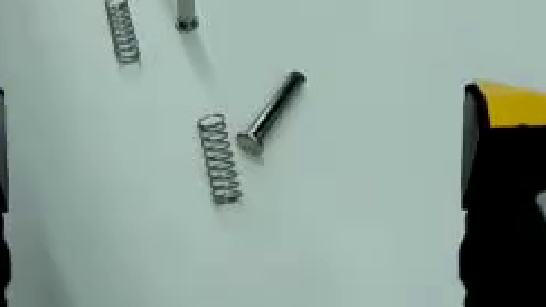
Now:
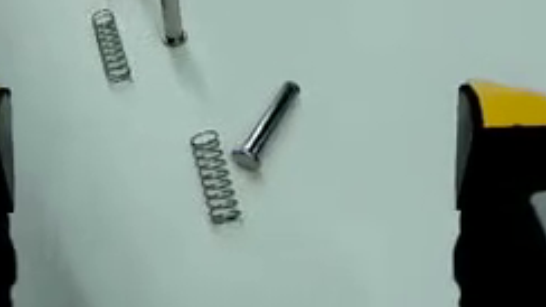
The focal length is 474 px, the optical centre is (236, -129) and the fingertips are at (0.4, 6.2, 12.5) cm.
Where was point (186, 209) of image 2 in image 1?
[190, 188]
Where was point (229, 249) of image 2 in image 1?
[230, 229]
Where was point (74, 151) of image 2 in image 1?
[83, 128]
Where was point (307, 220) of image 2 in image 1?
[306, 204]
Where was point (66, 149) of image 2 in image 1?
[73, 127]
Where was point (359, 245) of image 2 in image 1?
[354, 231]
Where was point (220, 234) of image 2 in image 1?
[222, 213]
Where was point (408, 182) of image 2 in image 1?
[411, 176]
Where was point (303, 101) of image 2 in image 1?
[308, 90]
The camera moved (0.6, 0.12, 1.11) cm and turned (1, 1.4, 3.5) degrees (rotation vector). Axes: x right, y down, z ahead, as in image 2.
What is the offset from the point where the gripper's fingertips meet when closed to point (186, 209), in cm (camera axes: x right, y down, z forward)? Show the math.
Match in image 1: (190, 188)
Lens distortion: too large to triangulate
Depth by eye ≈ 19.2 cm
Right of the camera ≈ -2.5 cm
Down from the camera ≈ 16.9 cm
Offset = (right, down, depth) − fingertips = (-2.5, 16.9, 19.2) − (0.4, 6.2, 12.5) = (-2.9, 10.7, 6.7) cm
Between the fingers? no
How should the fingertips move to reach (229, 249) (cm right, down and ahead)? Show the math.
Match in image 1: (230, 229)
Lens distortion: too large to triangulate
Depth by eye ≈ 17.3 cm
Right of the camera ≈ -0.3 cm
Down from the camera ≈ 18.1 cm
Offset = (right, down, depth) − fingertips = (-0.3, 18.1, 17.3) − (0.4, 6.2, 12.5) = (-0.7, 11.9, 4.8) cm
Between the fingers? no
